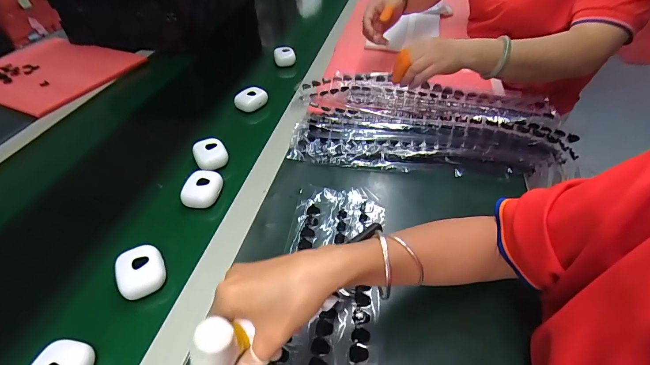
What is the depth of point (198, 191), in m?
0.45
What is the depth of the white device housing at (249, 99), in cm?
62.3
